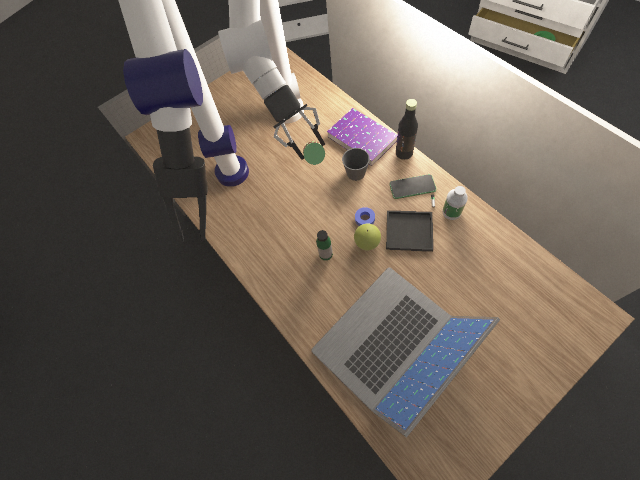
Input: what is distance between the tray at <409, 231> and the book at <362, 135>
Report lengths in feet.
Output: approx. 1.3 feet
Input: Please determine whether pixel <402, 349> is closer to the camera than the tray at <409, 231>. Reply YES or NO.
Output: YES
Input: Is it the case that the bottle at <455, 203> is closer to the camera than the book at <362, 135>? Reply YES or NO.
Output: YES
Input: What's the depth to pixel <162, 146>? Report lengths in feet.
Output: approx. 2.3 feet
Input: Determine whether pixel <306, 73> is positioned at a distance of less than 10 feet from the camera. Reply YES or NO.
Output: YES
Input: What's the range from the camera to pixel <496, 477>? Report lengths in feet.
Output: approx. 4.8 feet
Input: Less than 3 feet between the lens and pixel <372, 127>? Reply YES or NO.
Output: NO
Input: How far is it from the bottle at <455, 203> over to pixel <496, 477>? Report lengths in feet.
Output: approx. 3.4 feet
